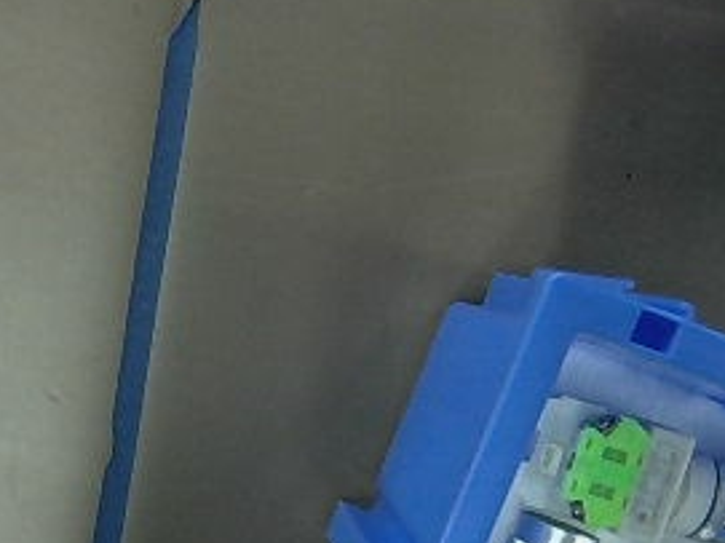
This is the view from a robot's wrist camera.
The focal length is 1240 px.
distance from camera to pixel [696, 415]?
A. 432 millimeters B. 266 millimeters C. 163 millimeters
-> A.
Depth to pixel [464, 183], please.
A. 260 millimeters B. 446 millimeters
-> B.
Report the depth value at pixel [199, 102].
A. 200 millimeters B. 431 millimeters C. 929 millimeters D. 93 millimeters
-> B.
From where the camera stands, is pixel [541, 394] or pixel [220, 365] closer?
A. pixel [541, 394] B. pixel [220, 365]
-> A.
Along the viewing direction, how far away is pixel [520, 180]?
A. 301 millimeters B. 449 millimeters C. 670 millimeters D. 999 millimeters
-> B.
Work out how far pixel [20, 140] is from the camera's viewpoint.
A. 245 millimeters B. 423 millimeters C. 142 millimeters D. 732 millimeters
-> B.
